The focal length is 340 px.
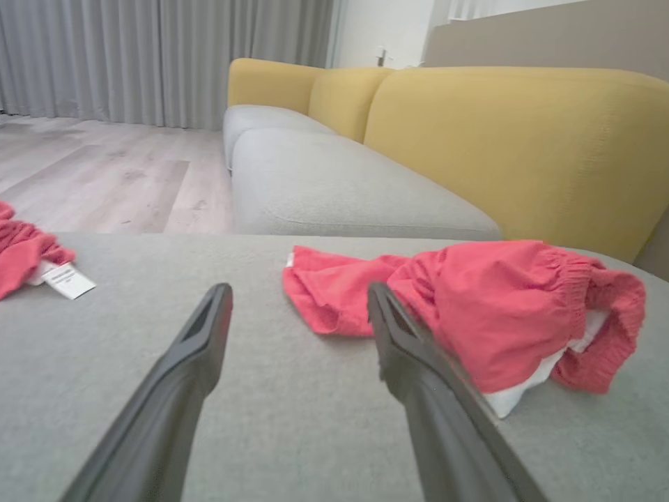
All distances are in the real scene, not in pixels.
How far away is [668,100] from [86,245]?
1003 mm

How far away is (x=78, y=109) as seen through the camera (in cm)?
301.2

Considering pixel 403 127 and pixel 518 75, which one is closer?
pixel 518 75

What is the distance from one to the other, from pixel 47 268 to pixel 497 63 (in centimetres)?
153.6

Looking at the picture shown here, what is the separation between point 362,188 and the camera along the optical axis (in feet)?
2.526

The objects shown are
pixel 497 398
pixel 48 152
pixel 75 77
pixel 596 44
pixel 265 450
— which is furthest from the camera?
pixel 75 77

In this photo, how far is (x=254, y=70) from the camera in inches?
100.16

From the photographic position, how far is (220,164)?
7.254ft

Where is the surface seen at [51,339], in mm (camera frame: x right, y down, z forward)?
(-201, 63, 217)

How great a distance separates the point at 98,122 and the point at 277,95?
1801mm

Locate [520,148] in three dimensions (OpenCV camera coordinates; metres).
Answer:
(0.423, -0.233, 0.829)

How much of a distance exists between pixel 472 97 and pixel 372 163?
1.045 feet

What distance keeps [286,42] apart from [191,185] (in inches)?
91.43

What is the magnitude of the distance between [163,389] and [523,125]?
94.8cm

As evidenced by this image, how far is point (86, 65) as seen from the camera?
2.894m

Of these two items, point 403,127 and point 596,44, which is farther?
point 403,127

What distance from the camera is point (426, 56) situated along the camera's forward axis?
1782mm

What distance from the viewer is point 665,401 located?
0.282 meters

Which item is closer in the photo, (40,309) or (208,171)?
(40,309)

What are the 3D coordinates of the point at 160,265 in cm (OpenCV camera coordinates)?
(-17.5, 1.5, 32.7)

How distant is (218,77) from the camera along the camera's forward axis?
326.9 centimetres

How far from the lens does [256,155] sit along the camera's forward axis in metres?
1.043

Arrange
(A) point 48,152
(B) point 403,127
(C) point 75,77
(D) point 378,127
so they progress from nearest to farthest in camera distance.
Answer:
(B) point 403,127 < (D) point 378,127 < (A) point 48,152 < (C) point 75,77
